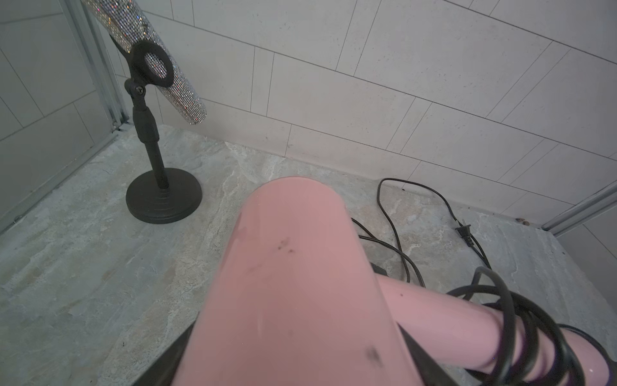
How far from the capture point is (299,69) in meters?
0.416

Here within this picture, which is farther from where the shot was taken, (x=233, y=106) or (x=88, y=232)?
(x=233, y=106)

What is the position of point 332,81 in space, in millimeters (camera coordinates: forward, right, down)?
(426, 65, -225)

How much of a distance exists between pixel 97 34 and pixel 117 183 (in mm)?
267

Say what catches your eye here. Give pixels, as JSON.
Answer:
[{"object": "cord", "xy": [507, 321]}]

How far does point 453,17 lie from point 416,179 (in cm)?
31.8

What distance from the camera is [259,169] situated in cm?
45.9

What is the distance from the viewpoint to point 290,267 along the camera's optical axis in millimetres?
81

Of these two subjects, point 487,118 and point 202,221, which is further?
point 487,118

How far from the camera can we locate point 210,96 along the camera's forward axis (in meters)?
0.461

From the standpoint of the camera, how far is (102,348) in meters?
0.231

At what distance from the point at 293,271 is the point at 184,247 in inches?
11.67

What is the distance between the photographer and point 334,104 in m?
0.457

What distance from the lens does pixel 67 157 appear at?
400mm

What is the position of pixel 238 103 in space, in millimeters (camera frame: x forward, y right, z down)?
(466, -133, -201)

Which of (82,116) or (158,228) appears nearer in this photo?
(158,228)

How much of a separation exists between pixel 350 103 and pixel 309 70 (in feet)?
0.341

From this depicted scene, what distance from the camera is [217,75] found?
0.433 meters
